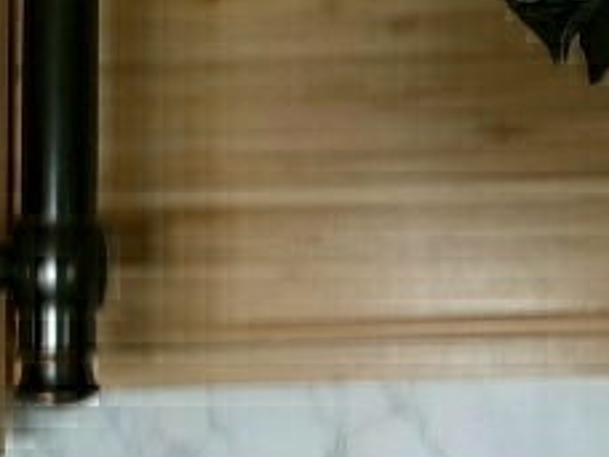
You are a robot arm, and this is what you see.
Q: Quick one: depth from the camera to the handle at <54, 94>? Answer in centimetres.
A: The depth is 27.1 centimetres.
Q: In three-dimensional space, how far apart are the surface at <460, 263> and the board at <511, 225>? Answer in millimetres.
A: Straight line: 25 millimetres.
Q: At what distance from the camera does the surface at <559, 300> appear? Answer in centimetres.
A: Looks like 30.8 centimetres.
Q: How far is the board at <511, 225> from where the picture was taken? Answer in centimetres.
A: The depth is 31.2 centimetres.
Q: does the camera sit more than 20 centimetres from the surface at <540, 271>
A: yes
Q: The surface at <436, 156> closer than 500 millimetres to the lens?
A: yes
